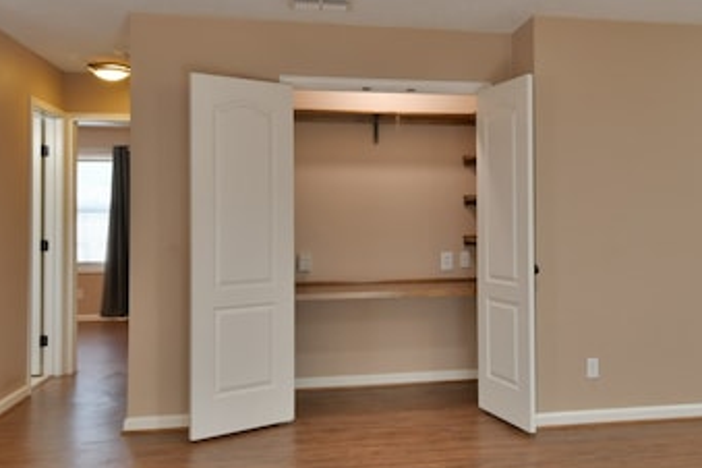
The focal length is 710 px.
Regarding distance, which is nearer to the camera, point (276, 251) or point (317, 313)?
point (276, 251)

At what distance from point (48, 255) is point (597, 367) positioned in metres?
4.43

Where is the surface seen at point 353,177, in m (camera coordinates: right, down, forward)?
(0.03, -0.45, 5.63)

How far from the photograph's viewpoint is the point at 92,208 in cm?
968

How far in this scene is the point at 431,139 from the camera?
5.69 meters

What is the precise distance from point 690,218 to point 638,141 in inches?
23.8

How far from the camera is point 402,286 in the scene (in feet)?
17.4

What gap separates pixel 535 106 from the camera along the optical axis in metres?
4.32

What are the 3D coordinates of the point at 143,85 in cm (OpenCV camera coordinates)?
(-126, -92, 458)

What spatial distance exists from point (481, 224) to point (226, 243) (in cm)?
163

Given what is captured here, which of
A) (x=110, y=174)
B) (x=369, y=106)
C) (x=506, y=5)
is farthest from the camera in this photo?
(x=110, y=174)

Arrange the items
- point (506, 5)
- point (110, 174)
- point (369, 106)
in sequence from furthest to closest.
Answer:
point (110, 174) > point (369, 106) > point (506, 5)

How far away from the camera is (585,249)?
14.2 feet

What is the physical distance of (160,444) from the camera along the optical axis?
14.2ft

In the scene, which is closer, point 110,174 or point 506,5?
point 506,5

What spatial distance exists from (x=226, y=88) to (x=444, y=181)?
6.64 ft

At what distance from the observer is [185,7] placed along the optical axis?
172 inches

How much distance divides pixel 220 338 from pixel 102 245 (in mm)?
5835

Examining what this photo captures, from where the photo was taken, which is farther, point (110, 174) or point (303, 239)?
point (110, 174)

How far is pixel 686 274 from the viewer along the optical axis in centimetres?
437

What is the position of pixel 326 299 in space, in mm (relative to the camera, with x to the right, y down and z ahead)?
(-159, 463, 5206)

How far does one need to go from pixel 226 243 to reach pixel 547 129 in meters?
2.08

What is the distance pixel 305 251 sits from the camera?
5.63m
